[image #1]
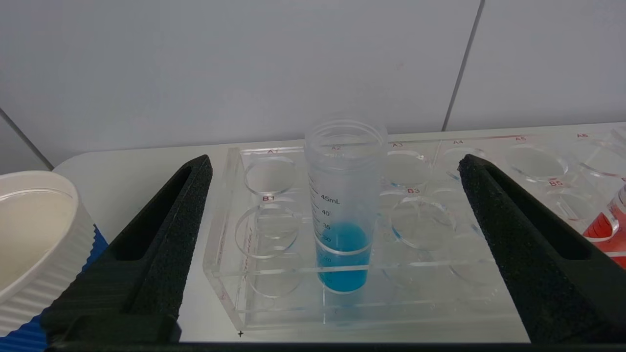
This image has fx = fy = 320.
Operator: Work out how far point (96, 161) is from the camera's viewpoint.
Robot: 310 mm
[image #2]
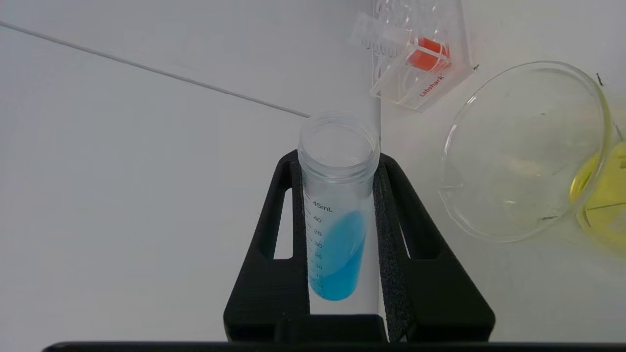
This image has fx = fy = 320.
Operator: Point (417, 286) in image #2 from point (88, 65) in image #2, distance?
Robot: 419 mm
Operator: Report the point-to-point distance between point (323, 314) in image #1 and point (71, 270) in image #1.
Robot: 136 mm
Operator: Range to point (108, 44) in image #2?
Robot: 366 mm
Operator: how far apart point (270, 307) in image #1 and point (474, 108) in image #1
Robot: 257 mm
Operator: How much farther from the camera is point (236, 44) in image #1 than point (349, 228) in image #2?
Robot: 117 mm
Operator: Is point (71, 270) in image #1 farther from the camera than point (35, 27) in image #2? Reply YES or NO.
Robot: NO
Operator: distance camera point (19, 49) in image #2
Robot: 332 mm
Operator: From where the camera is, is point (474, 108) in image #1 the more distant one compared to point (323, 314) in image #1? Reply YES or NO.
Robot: YES
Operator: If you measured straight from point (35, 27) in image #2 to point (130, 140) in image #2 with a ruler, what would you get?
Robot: 163 mm
